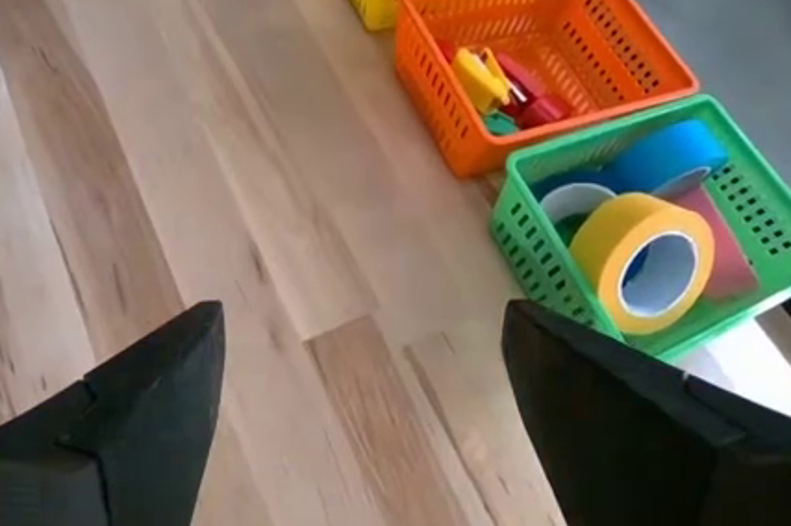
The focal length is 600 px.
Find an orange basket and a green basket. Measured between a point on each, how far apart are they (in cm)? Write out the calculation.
Orange basket: at (547, 10), depth ≈ 39.9 cm
Green basket: at (790, 247), depth ≈ 31.1 cm
Difference in the image plane ≈ 18.1 cm
Depth difference = 39.9 - 31.1 = 8.8 cm
Straight-line distance = √(difference in the image plane² + depth difference²) = √(18.1² + 8.8²) = 20.1 cm
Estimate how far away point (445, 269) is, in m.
0.318
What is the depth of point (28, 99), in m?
0.314
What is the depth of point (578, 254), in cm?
27.1
